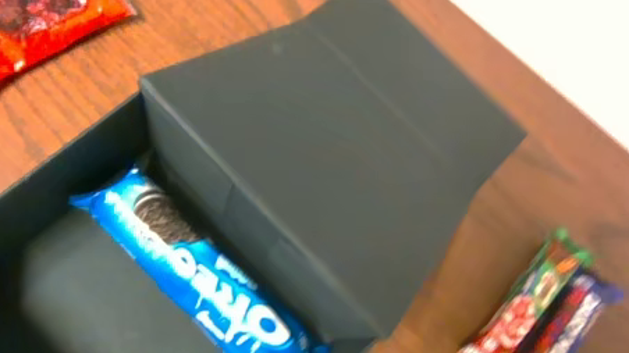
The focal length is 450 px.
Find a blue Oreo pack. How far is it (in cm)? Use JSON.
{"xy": [256, 331], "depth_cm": 27.6}
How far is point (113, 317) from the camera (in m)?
0.302
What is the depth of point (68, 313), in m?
0.299
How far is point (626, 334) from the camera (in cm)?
35.6
